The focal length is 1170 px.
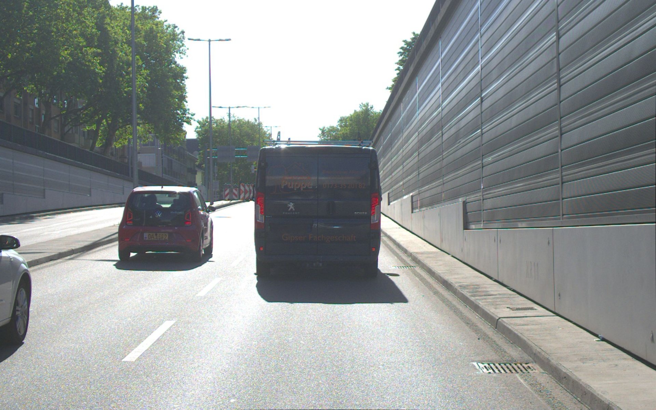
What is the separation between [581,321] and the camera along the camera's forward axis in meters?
11.6

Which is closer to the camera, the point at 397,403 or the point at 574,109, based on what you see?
the point at 397,403

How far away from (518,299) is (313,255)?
4.38m

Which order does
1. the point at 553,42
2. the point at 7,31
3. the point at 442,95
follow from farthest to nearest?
the point at 7,31, the point at 442,95, the point at 553,42

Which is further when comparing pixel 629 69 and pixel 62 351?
pixel 62 351

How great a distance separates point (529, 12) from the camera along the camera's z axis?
48.2 ft

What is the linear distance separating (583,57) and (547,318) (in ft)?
9.23

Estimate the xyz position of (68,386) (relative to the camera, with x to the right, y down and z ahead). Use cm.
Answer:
(-195, 140, 889)

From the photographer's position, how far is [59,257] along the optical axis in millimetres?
22130

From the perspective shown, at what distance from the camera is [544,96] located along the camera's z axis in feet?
45.3

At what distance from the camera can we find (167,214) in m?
22.1

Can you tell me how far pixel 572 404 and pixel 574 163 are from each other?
4202 millimetres

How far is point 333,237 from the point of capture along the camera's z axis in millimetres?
18228

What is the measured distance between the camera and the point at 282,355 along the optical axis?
35.1ft

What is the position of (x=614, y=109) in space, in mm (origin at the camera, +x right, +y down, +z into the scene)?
(2556, -805, 10382)

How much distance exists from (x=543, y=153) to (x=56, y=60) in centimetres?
6181

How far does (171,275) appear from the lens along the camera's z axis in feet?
64.3

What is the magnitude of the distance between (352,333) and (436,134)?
52.7ft

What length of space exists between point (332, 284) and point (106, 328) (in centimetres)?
633

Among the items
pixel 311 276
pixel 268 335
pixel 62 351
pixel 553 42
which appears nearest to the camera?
pixel 62 351

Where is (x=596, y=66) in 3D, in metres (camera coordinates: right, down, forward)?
(2.57, -1.27, 11.13)

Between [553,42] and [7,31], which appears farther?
[7,31]

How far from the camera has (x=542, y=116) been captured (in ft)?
45.5
